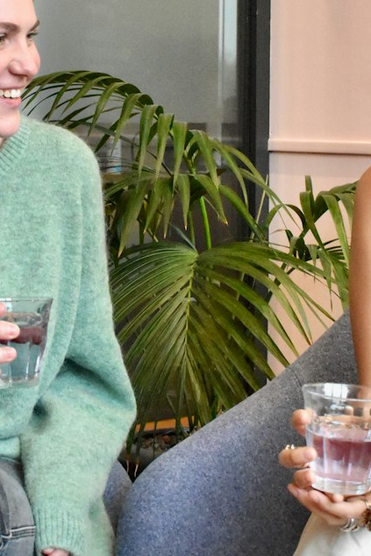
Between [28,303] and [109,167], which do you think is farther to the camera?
[109,167]

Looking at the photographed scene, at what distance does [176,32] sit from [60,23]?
42cm

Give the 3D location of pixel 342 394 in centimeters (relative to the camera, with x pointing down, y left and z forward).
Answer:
(12, -16, 144)

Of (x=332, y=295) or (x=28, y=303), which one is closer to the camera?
(x=28, y=303)

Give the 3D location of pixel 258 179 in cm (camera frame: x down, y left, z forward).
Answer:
(-21, -16, 297)

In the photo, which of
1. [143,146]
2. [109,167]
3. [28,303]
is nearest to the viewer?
[28,303]

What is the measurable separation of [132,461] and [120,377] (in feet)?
3.17

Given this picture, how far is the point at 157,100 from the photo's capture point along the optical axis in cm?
386

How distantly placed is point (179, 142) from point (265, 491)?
3.53 ft

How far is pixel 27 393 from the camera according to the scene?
6.07 feet

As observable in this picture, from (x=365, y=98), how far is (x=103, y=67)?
74 centimetres

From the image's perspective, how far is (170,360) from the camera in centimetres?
264

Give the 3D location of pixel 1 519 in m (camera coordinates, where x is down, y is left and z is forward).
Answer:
(0.28, 0.21, 1.63)

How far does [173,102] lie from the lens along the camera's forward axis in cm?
389

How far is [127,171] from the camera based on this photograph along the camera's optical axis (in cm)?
358

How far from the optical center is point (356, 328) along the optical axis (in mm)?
1853

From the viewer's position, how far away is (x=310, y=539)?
63.4 inches

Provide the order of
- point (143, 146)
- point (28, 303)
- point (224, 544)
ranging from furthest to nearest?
1. point (143, 146)
2. point (224, 544)
3. point (28, 303)

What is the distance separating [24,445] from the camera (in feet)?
6.05

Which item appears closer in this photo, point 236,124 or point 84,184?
point 84,184

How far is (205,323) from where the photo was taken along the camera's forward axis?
2.69m

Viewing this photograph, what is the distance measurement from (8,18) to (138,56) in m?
1.97

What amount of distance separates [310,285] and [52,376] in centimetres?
209
